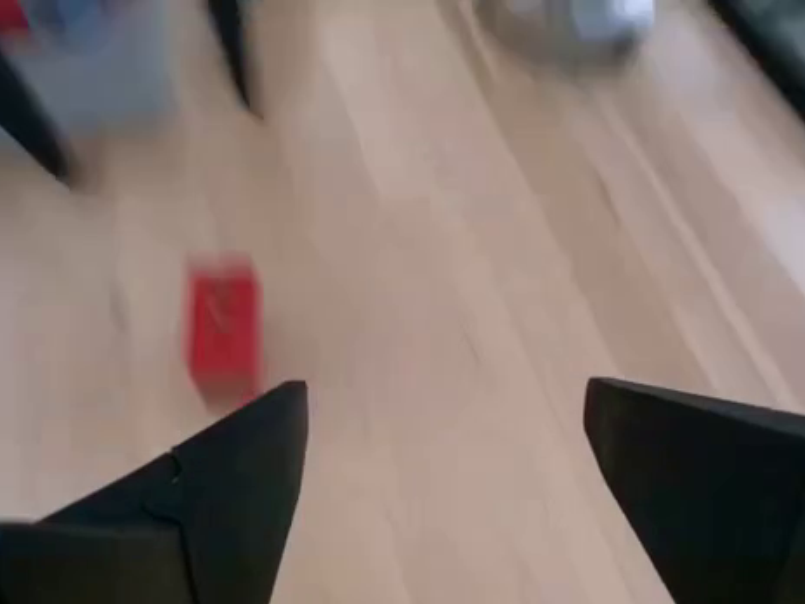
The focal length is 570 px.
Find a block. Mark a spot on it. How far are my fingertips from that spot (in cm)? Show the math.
Where the fingertips would meet: pixel (454, 407), depth ≈ 10.9 cm
Block: pixel (222, 325), depth ≈ 21.4 cm
Forward = object depth − fingertip depth = 21.4 − 10.9 = 10.5 cm
Right of the fingertips ≈ -7.8 cm
Down from the fingertips ≈ -1.3 cm
Total distance = √(forward² + right² + down²) = √(10.5² + (-7.8)² + (-1.3)²) = 13.1 cm
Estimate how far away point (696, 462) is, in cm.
7.5
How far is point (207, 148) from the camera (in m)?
0.336
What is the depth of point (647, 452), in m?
0.086
